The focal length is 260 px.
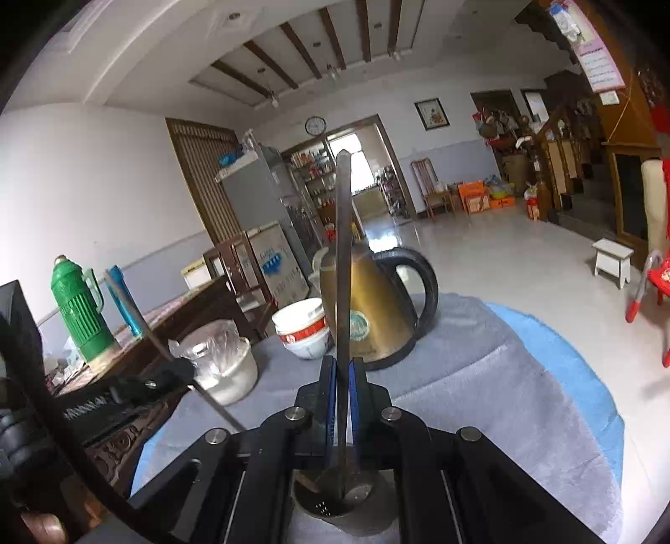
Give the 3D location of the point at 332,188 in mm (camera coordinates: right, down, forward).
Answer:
(-122, -1915, 4325)

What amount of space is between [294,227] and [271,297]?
146.6 cm

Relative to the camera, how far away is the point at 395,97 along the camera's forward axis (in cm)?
338.1

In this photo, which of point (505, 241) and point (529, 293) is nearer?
point (529, 293)

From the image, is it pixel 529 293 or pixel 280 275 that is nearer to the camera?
pixel 529 293

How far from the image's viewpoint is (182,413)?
20.08 inches

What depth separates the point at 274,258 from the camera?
7.354 feet

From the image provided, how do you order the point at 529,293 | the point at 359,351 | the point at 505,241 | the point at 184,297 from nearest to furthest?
1. the point at 359,351
2. the point at 184,297
3. the point at 529,293
4. the point at 505,241

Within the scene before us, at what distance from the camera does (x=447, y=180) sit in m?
3.860

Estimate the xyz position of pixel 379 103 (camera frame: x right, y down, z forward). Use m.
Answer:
(0.684, -3.272, 3.474)

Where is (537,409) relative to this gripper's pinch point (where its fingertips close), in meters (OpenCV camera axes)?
(0.250, 0.107, 0.099)

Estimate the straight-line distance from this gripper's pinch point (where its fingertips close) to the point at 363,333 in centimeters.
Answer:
29.1

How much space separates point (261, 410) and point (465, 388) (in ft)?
1.212

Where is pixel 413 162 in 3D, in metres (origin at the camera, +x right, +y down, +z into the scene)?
(1.256, -2.234, 3.812)

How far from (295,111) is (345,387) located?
488.1 cm

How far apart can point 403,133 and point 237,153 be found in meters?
2.768

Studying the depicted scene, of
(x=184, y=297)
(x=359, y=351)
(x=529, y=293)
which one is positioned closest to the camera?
(x=359, y=351)

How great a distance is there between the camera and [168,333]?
62.0 cm

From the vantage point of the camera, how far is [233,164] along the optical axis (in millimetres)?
2540

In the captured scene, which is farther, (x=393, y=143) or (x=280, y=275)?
(x=393, y=143)

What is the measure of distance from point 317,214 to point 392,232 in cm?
124.3

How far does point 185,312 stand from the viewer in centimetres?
70.9

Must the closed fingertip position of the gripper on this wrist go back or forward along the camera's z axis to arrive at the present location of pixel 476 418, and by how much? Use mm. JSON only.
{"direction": "forward", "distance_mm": 142}

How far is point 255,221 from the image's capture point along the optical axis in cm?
279.4

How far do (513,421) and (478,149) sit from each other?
4829 mm

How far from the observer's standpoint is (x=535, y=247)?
5.778 ft

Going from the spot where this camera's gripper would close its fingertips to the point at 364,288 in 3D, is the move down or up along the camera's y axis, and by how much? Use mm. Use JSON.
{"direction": "up", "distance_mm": 47}
